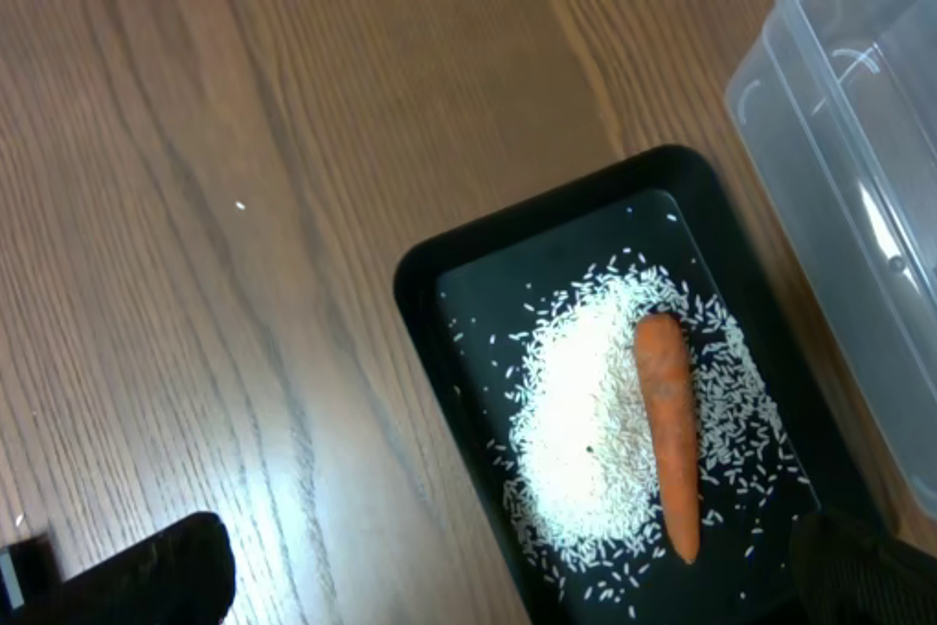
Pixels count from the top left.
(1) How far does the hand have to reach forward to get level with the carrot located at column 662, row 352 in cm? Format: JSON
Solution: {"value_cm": 21.7}
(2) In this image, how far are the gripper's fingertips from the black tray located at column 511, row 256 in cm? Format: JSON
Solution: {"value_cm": 27.0}
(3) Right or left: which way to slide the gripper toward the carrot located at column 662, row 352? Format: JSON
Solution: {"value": "right"}
